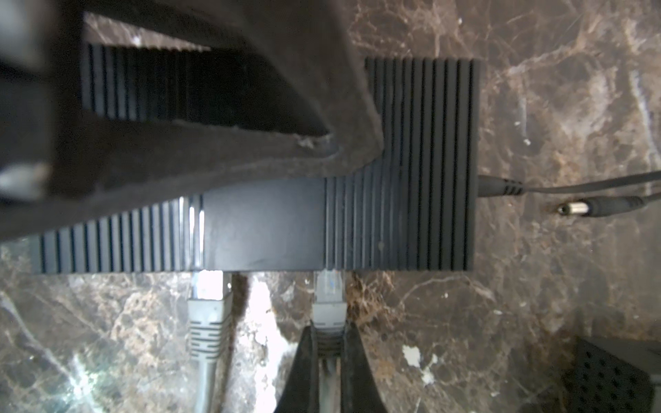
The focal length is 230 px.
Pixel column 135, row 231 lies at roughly 7.1 centimeters from the camera.
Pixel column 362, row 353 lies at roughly 7.6 centimeters from the camera.
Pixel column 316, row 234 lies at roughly 7.3 centimeters from the camera.
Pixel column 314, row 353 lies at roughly 7.7 centimeters from the camera.
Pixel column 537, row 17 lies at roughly 10.3 centimeters from the camera.
